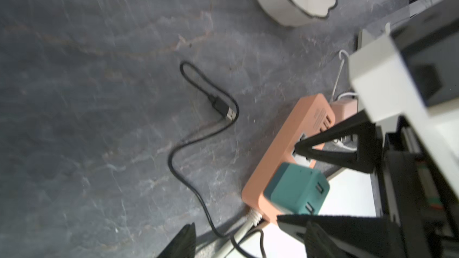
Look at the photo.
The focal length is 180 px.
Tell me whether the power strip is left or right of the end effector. Going by the photo, right.
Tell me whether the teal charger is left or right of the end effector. Going by the photo, right.
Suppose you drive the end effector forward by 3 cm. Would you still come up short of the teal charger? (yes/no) Yes.
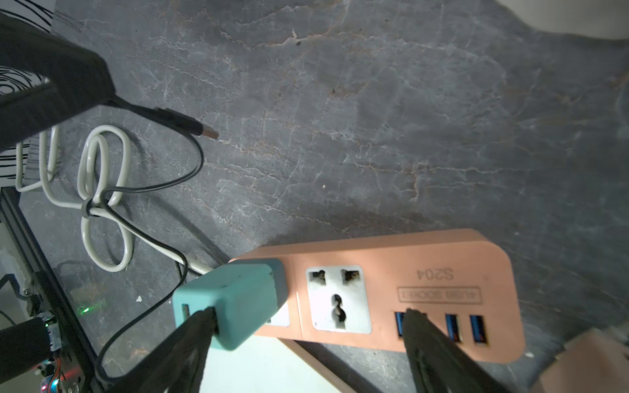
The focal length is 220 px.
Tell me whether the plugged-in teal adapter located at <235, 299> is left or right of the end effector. Going by the photo, left.
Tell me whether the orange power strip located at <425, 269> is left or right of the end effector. Going by the photo, right.
